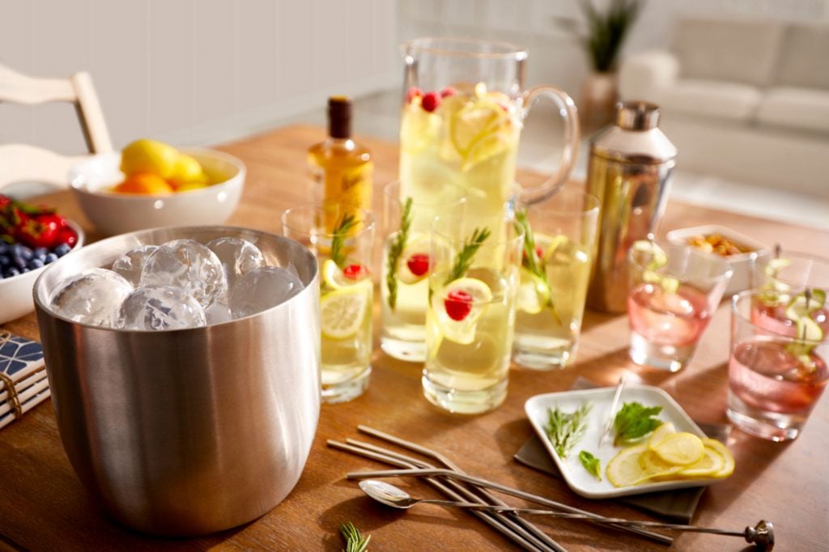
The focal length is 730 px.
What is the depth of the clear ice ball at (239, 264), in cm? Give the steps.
Edge pixels: (209, 241), (232, 284)
Physical size ≈ 4.5 cm
Size in pixels = √((232 - 209)² + (284 - 241)²) = 49 px
Depth = focal length × physical size / size in pixels = 730 × 4.5 / 49 = 67.0 cm
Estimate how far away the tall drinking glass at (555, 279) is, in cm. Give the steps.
Edge pixels: (565, 188), (547, 370)
Physical size ≈ 22.4 cm
Size in pixels = √((565 - 547)² + (370 - 188)²) = 183 px
Depth = focal length × physical size / size in pixels = 730 × 22.4 / 183 = 89.4 cm
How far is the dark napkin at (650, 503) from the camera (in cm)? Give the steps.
Edge pixels: (517, 449), (696, 510)
Physical size ≈ 17.4 cm
Size in pixels = √((696 - 517)² + (510 - 449)²) = 189 px
Depth = focal length × physical size / size in pixels = 730 × 17.4 / 189 = 67.2 cm
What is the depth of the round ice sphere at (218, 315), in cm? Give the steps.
Edge pixels: (205, 314), (231, 314)
Physical size ≈ 2.1 cm
Size in pixels = 231 - 205 = 26 px
Depth = focal length × physical size / size in pixels = 730 × 2.1 / 26 = 59.0 cm
